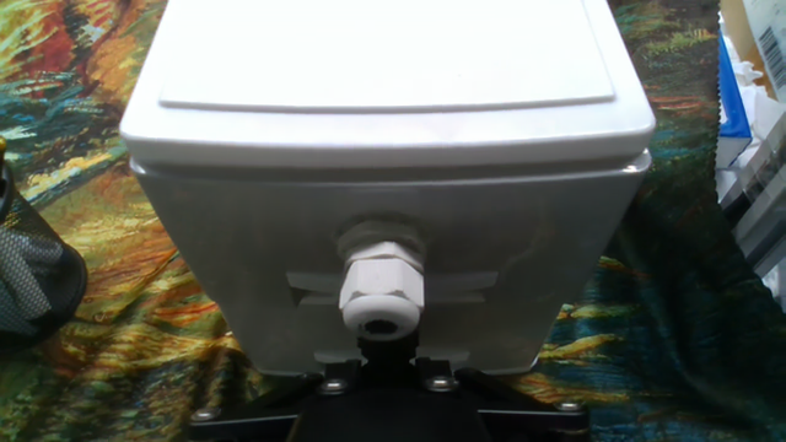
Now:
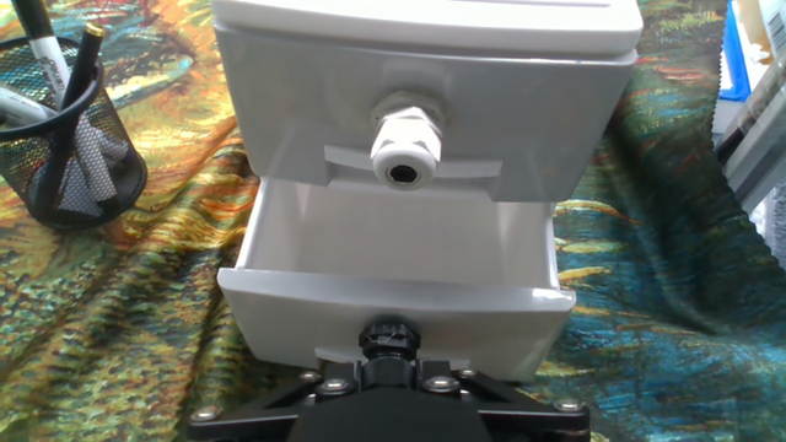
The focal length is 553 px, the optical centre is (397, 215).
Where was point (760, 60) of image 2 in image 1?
[754, 80]
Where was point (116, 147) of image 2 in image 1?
[46, 253]
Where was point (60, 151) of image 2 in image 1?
out of view
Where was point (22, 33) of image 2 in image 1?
out of view
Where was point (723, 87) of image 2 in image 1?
[722, 121]
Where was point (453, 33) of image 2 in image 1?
[427, 156]
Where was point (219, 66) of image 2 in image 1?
hidden
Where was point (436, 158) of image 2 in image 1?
[419, 303]
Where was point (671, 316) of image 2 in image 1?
[694, 393]
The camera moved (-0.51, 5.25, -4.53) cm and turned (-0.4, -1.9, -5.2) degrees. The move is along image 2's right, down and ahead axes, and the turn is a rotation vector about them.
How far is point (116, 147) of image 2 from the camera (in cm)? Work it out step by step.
Match in image 1: (46, 253)
Lens distortion: small
With the camera's turn undone = (46, 253) rotated by (0.4, 1.9, 5.2) degrees = (70, 218)
Disparity in y = 218 - 147 = 71 px
Pixels from centre = 218 - 215 = 3 px
Depth = (focal length * move down - pixels from centre * move ahead) / disparity = (553 * 5.25 - 3 * (-4.53)) / 71 = (2903.25 - (-13.59)) / 71 = 2916.84 / 71 = 41.1 cm
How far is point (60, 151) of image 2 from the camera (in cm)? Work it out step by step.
Match in image 1: out of view, so can't triangulate
Depth: about 35.7 cm
